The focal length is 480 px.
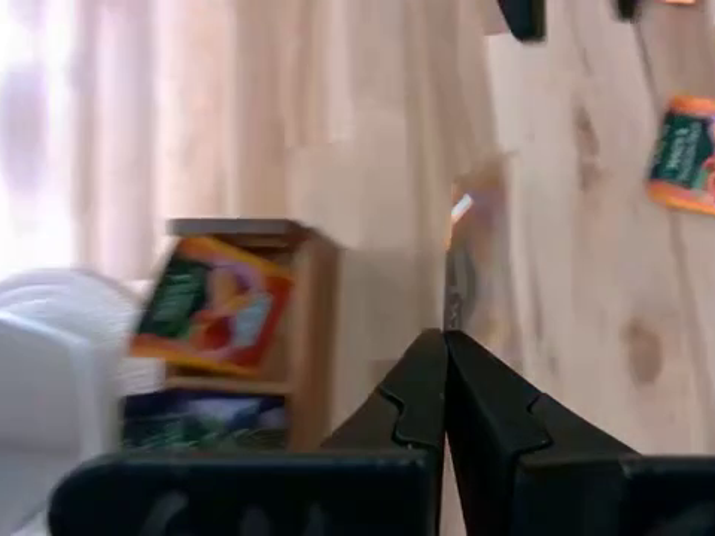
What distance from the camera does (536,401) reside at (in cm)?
6.9

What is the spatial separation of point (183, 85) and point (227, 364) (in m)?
0.20

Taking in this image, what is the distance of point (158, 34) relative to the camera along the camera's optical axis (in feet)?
1.16

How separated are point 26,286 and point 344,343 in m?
0.22

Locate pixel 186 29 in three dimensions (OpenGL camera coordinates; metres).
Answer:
(-0.117, 0.166, -0.348)

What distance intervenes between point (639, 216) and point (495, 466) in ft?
0.80

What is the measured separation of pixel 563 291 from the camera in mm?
261

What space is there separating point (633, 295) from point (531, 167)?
0.09 metres

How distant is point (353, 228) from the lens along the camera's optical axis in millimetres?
296

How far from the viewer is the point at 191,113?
336 mm

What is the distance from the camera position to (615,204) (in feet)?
0.85

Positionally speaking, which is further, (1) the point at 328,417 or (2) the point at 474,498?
(1) the point at 328,417

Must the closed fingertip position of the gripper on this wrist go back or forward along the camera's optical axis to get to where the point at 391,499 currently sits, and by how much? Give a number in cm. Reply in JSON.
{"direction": "back", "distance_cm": 7.3}

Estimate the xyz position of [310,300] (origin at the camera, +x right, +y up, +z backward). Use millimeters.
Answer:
(-23, -17, -252)

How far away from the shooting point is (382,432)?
0.06 metres

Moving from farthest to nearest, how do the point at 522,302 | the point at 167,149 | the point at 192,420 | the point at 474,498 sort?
1. the point at 167,149
2. the point at 522,302
3. the point at 192,420
4. the point at 474,498

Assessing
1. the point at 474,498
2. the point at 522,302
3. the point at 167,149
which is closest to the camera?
the point at 474,498

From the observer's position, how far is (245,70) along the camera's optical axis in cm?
33.2

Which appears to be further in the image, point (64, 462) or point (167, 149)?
point (167, 149)

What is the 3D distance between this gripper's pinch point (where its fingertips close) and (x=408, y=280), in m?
0.18

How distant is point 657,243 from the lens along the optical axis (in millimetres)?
252

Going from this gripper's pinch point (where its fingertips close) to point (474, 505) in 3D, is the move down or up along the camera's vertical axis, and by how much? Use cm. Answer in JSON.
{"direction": "down", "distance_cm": 1.9}

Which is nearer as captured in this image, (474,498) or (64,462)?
(474,498)

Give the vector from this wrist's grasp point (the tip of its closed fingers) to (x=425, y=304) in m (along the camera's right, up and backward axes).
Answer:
(0.018, -0.001, -0.171)

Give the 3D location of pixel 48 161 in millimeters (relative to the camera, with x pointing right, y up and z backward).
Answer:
(-213, 74, -357)

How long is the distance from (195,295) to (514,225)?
6.97 inches

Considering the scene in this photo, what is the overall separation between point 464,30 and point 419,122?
0.218ft
